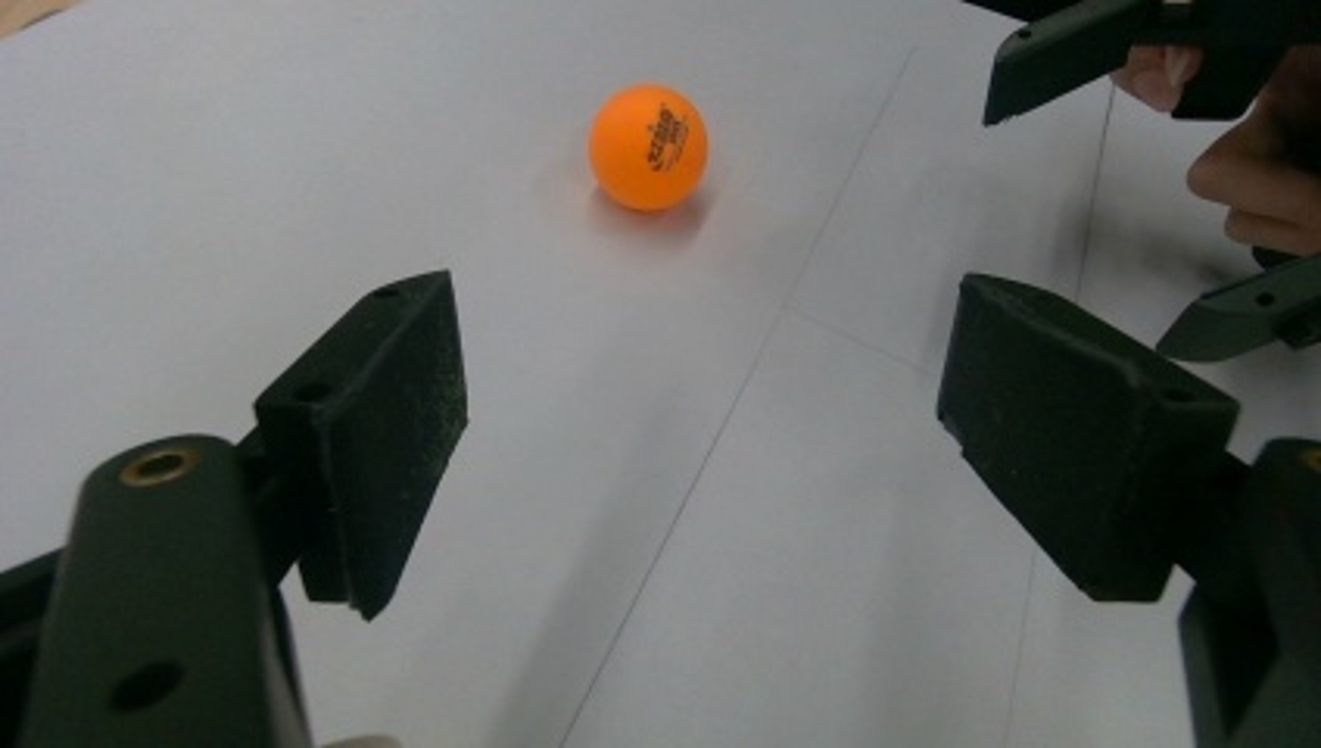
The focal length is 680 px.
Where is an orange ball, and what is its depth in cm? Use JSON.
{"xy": [649, 132], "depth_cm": 20.9}
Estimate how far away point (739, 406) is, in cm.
20.0
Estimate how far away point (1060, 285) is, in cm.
24.8
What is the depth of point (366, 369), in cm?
7.9
